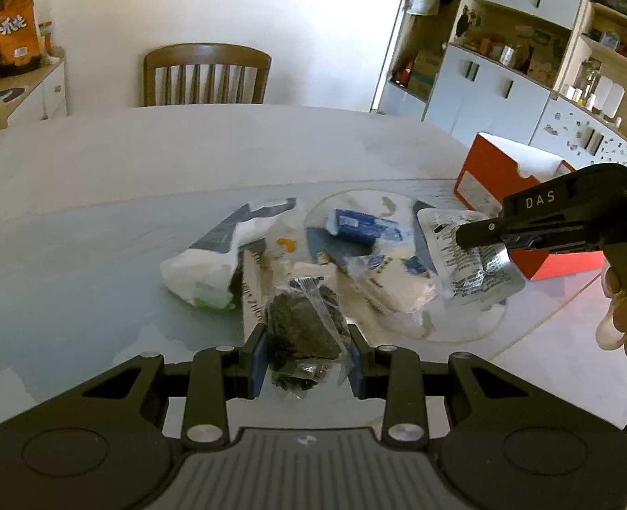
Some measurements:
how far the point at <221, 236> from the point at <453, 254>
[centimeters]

Looks like 18 centimeters.

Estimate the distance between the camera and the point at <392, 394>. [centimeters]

About 8 centimeters from the camera.

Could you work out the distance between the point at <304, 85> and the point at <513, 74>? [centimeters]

About 162 centimeters apart.

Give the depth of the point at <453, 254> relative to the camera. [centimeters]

Somewhere near 26 centimeters.

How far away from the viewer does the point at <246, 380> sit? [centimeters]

9 centimeters or so.

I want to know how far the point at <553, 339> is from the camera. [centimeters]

About 31 centimeters.

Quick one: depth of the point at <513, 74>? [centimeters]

The camera is 184 centimeters from the point at <513, 74>.

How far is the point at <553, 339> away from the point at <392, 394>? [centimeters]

Somewhere around 35 centimeters.

